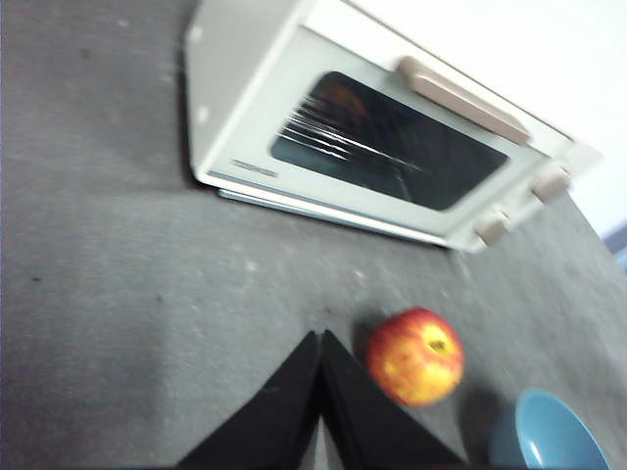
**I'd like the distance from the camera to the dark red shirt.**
I can't see the dark red shirt here.

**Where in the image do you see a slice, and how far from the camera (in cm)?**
I don't see any slice in this image.

**Give a pixel on the apple, and its distance along the optical axis in cm.**
<416, 355>, 34.0 cm

